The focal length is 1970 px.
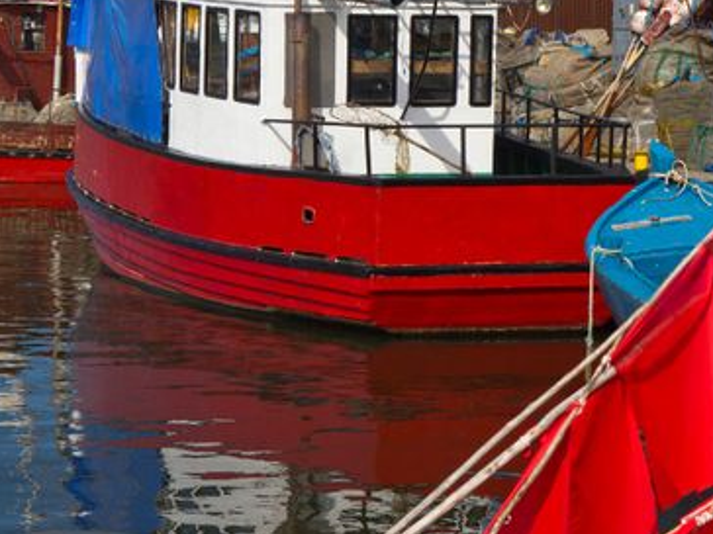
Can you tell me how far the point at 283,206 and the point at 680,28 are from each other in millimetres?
11922

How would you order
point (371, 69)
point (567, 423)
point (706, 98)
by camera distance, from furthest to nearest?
1. point (706, 98)
2. point (371, 69)
3. point (567, 423)

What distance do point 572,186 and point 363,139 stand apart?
2.22m

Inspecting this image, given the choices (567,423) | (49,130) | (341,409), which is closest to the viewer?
(567,423)

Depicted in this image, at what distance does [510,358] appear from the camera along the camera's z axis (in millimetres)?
15987

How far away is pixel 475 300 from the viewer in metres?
16.2

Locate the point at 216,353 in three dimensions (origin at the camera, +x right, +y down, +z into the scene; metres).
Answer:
(-1.16, 0.71, 16.28)

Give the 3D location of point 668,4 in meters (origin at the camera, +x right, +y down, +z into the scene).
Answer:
(3.97, -3.33, 25.07)

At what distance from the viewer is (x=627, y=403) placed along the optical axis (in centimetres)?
617

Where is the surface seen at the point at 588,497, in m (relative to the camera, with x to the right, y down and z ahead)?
(0.72, 0.72, 6.19)

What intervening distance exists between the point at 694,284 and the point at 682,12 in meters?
20.4

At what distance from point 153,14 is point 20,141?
1033 cm

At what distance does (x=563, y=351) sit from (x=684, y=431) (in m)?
10.1

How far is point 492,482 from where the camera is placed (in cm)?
1203

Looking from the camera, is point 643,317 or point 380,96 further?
point 380,96

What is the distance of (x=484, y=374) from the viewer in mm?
15475

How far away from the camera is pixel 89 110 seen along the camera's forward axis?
868 inches

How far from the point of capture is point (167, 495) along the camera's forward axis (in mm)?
11856

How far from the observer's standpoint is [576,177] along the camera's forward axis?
15.9 metres

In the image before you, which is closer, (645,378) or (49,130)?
(645,378)

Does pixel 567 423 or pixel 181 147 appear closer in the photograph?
pixel 567 423

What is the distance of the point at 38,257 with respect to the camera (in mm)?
22599

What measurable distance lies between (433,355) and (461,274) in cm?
69
